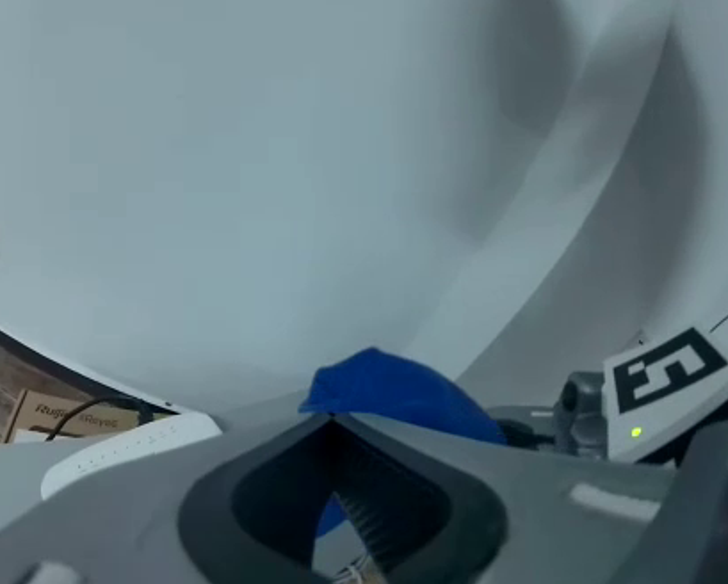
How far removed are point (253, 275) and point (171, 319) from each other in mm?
166

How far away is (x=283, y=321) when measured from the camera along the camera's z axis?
0.376m

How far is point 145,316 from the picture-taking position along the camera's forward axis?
34.0 cm

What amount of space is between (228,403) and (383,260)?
418 mm

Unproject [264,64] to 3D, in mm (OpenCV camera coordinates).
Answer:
(-93, -226, 203)

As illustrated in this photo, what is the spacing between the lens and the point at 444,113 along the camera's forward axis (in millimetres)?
254

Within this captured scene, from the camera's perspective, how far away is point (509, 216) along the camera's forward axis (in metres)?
0.313

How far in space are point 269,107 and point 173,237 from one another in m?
0.198

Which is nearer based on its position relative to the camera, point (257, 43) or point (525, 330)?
point (257, 43)

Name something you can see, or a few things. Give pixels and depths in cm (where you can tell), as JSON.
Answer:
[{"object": "router", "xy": [121, 451], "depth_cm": 16.0}, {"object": "cloth", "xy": [388, 389]}]

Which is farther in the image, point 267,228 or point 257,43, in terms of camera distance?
point 267,228

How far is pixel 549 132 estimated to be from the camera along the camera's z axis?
0.271 m

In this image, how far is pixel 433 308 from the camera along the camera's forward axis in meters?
0.398

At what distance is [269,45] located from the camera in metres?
0.193

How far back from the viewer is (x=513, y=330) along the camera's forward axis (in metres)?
0.298

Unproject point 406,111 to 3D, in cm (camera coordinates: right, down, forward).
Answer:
(4.9, -18.9, 25.0)

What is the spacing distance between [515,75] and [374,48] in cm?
16.3

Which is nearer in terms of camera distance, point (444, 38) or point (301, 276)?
point (444, 38)
